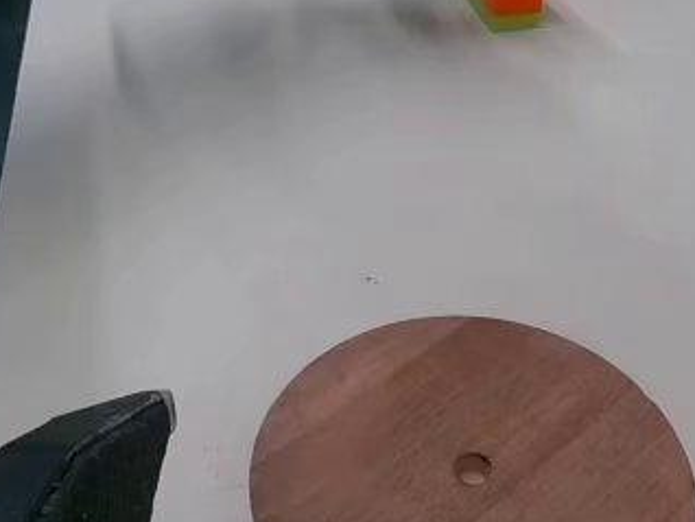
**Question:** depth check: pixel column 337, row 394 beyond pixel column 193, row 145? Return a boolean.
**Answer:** false

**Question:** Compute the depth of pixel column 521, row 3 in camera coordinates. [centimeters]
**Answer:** 52.0

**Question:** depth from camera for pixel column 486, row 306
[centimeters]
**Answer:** 34.4

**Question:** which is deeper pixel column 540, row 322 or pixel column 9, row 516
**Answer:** pixel column 540, row 322

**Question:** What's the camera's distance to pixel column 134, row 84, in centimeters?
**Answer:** 47.8

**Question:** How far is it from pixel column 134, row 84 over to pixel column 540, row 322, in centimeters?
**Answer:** 26.5

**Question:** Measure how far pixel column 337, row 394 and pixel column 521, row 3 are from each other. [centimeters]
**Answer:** 31.8

